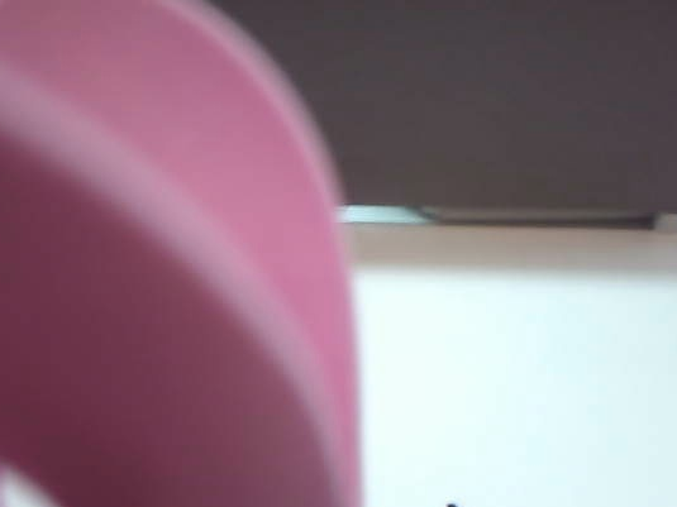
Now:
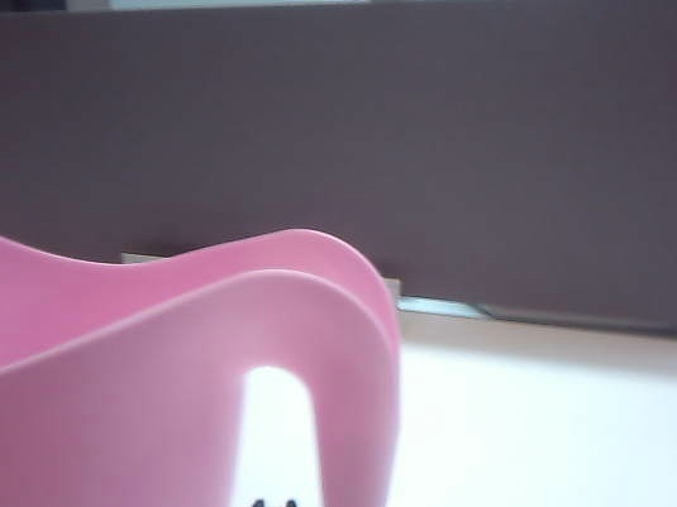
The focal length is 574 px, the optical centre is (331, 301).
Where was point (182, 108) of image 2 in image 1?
out of view
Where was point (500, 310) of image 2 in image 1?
[448, 212]
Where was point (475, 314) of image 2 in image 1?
[418, 219]
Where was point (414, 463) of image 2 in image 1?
[384, 432]
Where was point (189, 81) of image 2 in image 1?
out of view
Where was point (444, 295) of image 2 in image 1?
[381, 199]
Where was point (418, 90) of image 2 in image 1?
out of view
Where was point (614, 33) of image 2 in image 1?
out of view
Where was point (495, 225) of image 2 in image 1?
[440, 103]
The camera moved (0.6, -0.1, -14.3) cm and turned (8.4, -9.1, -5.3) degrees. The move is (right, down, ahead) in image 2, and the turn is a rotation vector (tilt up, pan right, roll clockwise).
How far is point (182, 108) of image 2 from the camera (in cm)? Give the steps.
Match in image 1: out of view, so can't triangulate
Estimated depth: about 70.4 cm
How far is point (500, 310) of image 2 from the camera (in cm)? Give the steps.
Match in image 1: (448, 212)
Lens distortion: small
Without the rotation = (448, 212) rotated by (-8.4, 9.1, 5.3) degrees = (549, 311)
Parallax in x = 549 - 500 = 49 px
Pixels from centre = 549 - 331 = 218 px
Depth = (focal length * move right - pixels from centre * move ahead) / parallax = (574 * 0.6 - 218 * (-14.3)) / 49 = (344.4 - (-3117.4)) / 49 = 3461.8 / 49 = 70.6 cm
